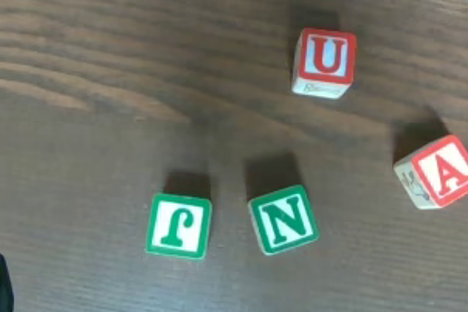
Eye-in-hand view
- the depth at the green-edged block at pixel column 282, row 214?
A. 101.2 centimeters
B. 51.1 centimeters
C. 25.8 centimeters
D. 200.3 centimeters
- C
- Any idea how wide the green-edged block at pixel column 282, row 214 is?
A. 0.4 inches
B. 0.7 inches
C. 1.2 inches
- C
